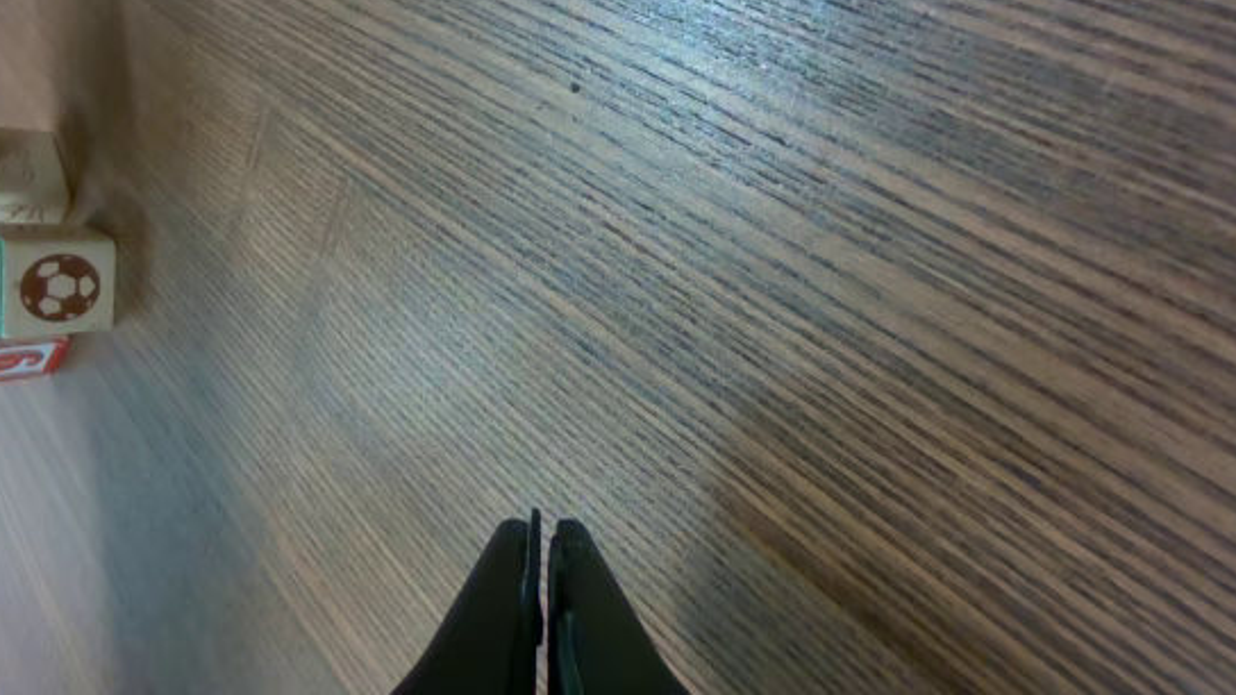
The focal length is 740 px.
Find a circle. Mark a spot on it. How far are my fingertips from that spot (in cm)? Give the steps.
Where the fingertips would meet: at (541, 554), depth ≈ 9.5 cm
Circle: at (57, 285), depth ≈ 21.8 cm
Ahead = object depth − fingertip depth = 21.8 − 9.5 = 12.3 cm
Right of the fingertips ≈ -14.4 cm
Down from the fingertips ≈ -3.4 cm
Straight-line distance = √(ahead² + right² + down²) = √(12.3² + (-14.4)² + (-3.4)²) = 19.2 cm
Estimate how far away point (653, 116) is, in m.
0.11
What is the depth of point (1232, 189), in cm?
7.0
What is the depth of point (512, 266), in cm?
12.7
